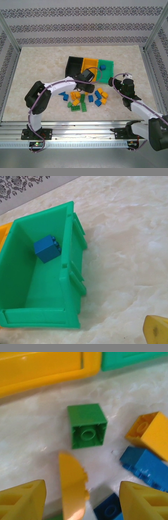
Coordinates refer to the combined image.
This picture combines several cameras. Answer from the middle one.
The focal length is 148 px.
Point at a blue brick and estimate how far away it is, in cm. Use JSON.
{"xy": [47, 248], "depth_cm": 26.6}
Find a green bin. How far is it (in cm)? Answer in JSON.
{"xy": [70, 269], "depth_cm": 17.1}
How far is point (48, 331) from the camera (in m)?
0.215
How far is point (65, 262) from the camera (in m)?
0.168
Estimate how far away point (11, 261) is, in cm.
23.8
